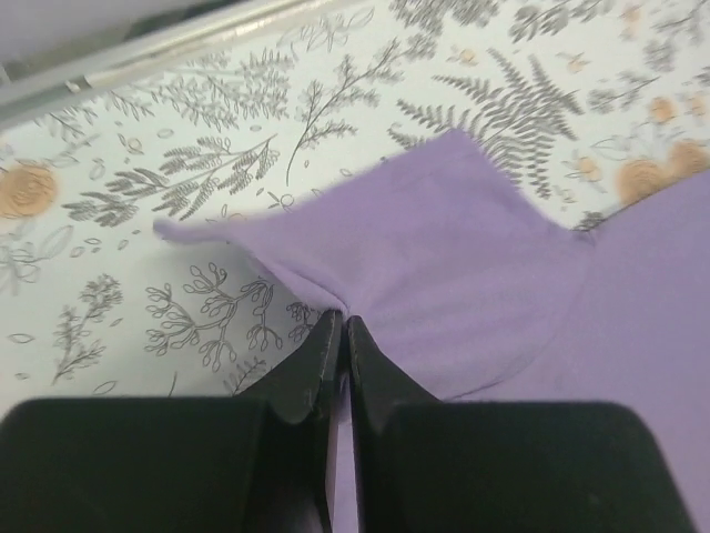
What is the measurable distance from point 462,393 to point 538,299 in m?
0.069

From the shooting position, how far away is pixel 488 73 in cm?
26.6

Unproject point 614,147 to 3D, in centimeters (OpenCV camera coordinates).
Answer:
(16.9, -7.8, 27.2)

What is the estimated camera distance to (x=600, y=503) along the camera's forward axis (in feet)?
0.096

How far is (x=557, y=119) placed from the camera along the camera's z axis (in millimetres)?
269

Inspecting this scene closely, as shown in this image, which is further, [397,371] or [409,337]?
[409,337]

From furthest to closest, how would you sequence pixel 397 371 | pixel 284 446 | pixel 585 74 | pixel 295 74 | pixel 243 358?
pixel 585 74
pixel 295 74
pixel 243 358
pixel 397 371
pixel 284 446

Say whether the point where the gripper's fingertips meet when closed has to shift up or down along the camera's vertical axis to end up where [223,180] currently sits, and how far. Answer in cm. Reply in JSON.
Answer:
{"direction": "up", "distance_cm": 6.5}

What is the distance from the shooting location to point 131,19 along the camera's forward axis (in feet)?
0.767

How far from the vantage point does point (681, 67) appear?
0.291 m

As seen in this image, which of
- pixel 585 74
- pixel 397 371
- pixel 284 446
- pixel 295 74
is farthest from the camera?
pixel 585 74

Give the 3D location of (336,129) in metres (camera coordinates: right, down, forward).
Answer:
(-0.005, -0.079, 0.244)

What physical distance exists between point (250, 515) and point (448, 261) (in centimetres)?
21.5

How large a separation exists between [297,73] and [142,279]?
14.1cm

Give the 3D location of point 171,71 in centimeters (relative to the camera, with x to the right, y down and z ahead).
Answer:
(-9.5, -10.8, 23.4)

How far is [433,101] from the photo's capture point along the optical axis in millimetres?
257

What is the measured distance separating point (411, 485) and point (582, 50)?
33.1 cm

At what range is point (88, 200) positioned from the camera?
0.217 metres

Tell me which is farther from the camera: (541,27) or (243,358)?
(541,27)

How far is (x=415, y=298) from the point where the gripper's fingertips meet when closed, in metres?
0.085

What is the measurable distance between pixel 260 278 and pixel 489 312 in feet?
0.405

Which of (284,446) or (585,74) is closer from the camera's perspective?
(284,446)

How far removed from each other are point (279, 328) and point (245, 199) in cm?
7.0

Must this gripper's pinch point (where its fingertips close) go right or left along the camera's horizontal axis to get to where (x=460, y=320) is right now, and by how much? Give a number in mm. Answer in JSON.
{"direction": "right", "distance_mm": 62}

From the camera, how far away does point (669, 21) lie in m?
0.295

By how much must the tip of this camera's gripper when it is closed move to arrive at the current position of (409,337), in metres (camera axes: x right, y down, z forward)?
(0.034, 0.016, 0.073)

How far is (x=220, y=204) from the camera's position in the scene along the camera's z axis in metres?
0.227
